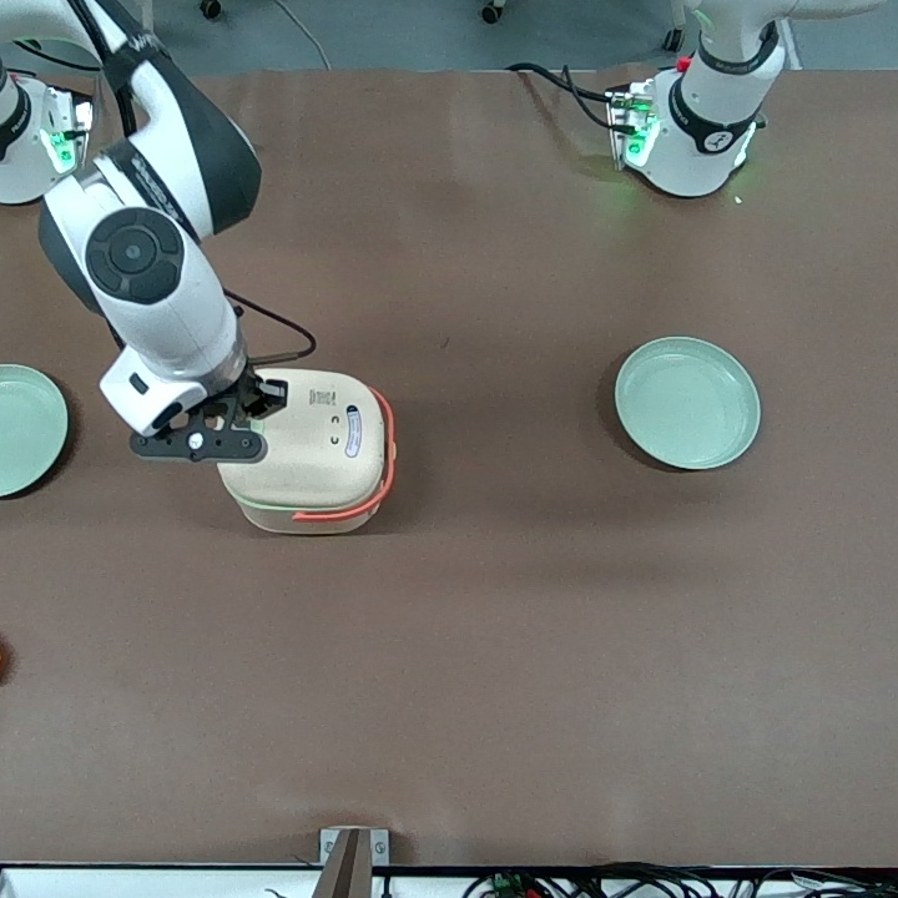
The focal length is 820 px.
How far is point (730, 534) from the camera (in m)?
1.088
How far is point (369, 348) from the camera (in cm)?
119.4
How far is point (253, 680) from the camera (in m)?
1.038
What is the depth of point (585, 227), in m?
1.261
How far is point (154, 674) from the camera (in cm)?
104.3
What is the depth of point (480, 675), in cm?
102.8
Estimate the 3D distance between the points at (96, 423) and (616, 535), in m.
0.729
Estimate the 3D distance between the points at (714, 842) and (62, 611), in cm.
84.0
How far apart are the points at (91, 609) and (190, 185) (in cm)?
64.1
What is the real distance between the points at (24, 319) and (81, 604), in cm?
44.0
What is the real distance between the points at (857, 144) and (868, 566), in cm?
69.7
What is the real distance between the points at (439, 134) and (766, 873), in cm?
110.9
